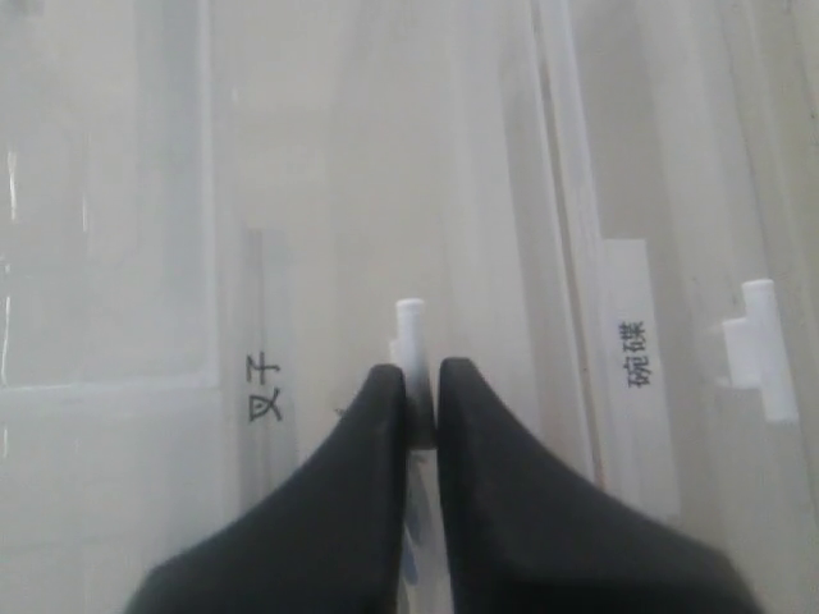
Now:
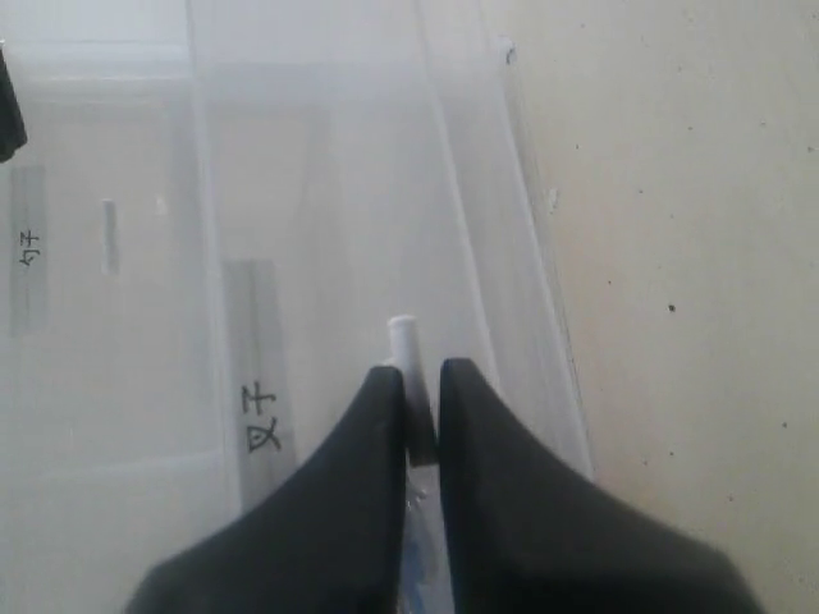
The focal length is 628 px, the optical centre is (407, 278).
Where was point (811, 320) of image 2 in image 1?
out of view
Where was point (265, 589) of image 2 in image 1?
on the gripper
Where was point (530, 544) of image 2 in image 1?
on the gripper
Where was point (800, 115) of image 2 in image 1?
out of view
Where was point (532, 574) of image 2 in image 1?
on the gripper
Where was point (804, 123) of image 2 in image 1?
out of view
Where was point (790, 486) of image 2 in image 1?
out of view
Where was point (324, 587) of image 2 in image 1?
on the gripper
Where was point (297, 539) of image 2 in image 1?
on the gripper
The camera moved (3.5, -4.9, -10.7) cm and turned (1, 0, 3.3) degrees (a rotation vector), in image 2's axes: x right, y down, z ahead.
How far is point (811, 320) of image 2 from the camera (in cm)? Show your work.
Same point in image 1: out of view, so can't triangulate
Depth ≈ 14.4 cm
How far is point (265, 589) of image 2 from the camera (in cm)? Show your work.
Same point in image 1: it moves with the camera, so can't triangulate
Depth ≈ 5.1 cm
